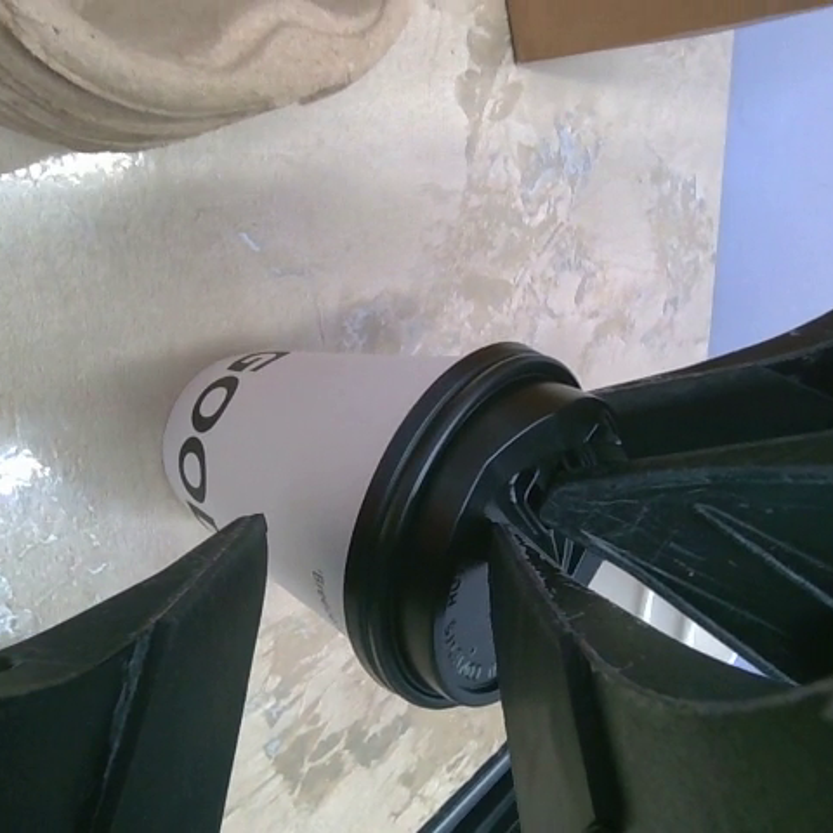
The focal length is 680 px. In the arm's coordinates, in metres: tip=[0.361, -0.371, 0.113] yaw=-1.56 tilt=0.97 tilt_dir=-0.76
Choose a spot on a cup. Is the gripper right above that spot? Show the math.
Cup: at (282, 471)
Going straight down, the gripper lands at: (374, 533)
Gap right in the picture ~ -0.003 m
Gap up in the picture ~ 0.009 m
Picture right, in the arm's axes = (cos(yaw), sin(yaw)) = (cos(-1.56), sin(-1.56)) = (0.011, -1.000)
Picture up, in the arm's axes = (-sin(yaw), cos(yaw)) = (1.000, 0.011)
Move = gap right * picture right + gap up * picture up = -0.003 * (0.011, -1.000) + 0.009 * (1.000, 0.011) = (0.009, 0.003) m
Target = tip + move = (0.361, -0.371) + (0.009, 0.003) = (0.370, -0.368) m
Length of the move = sqrt(0.009**2 + 0.003**2) = 0.009 m
Lined up (within 0.02 m)? 0.009 < 0.02, so yes
